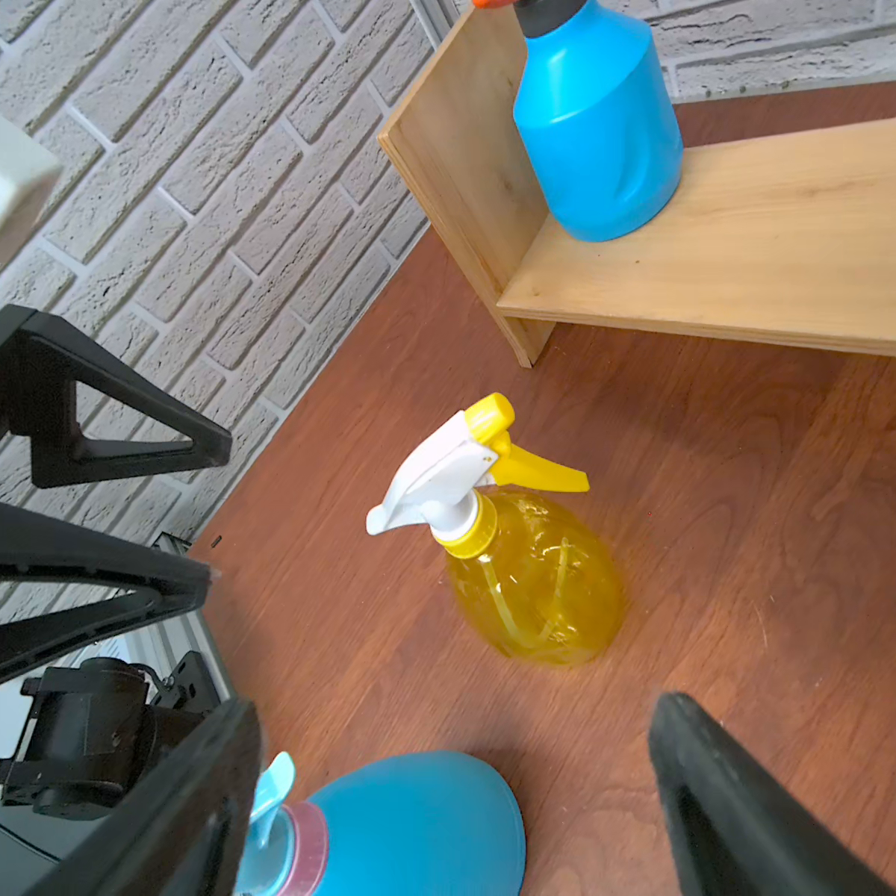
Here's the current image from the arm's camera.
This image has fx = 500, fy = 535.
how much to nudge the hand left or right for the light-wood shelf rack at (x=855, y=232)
21.4 centimetres right, more or less.
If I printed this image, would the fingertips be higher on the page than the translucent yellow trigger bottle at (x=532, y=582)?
No.
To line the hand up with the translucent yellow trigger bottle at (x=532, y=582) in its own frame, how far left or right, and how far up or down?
You'd move 3.6 centimetres right and 9.1 centimetres down.
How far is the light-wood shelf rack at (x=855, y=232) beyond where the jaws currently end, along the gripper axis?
Approximately 23.2 centimetres.
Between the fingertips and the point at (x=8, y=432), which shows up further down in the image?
The fingertips are further down in the image.
